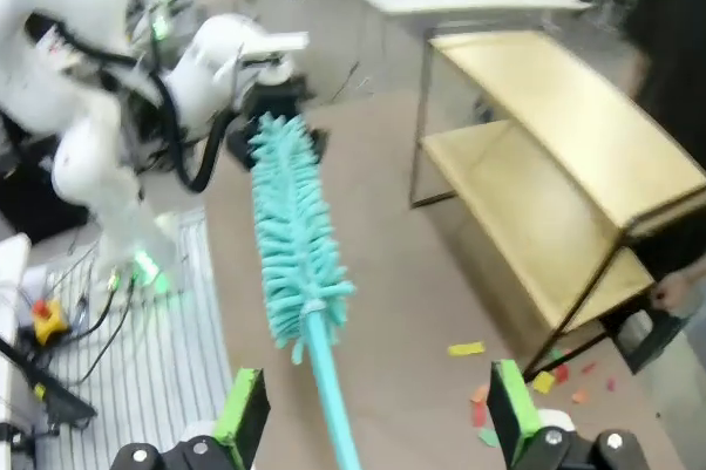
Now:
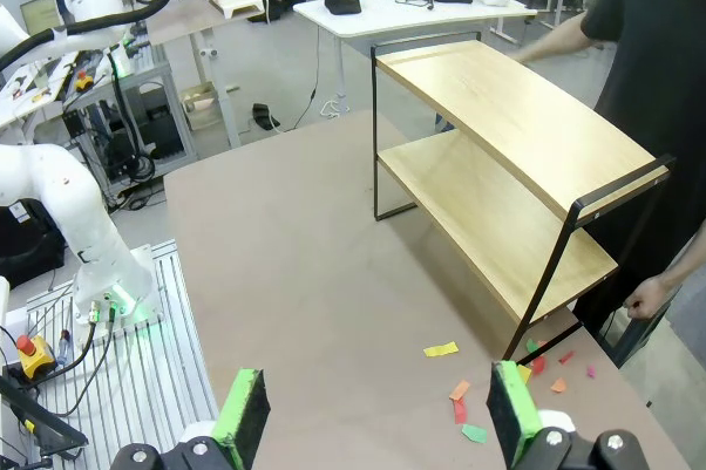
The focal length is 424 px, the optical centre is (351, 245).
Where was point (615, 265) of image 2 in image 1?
[651, 280]
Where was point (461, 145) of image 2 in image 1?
[507, 139]
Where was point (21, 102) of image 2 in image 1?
[57, 57]
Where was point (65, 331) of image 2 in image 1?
[82, 296]
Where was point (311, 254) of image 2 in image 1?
[341, 237]
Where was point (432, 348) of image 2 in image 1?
[456, 347]
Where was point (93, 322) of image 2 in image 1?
[112, 290]
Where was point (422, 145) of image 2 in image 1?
[468, 135]
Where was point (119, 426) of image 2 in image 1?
[130, 399]
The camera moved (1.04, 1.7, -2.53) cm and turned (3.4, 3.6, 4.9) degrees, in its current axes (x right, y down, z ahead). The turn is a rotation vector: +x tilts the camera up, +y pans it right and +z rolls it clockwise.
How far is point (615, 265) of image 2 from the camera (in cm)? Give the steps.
Same point in image 1: (651, 280)
Lens distortion: too large to triangulate
Estimated depth ≈ 53.6 cm
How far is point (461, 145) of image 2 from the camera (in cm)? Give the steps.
Same point in image 1: (507, 139)
Lens distortion: too large to triangulate
Estimated depth ≈ 73.4 cm
